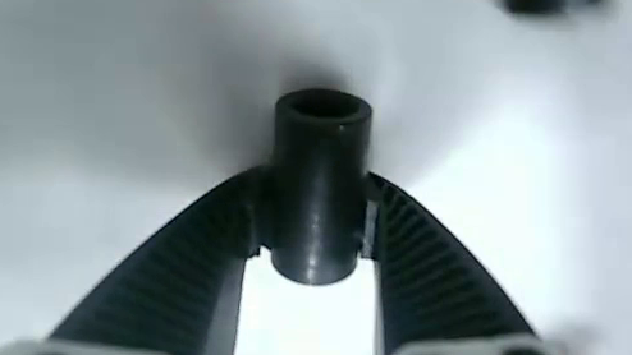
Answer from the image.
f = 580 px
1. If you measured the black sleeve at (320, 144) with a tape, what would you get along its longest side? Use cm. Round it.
5 cm
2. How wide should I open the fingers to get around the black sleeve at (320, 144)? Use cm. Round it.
2 cm
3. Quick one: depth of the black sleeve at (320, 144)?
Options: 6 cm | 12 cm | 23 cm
12 cm
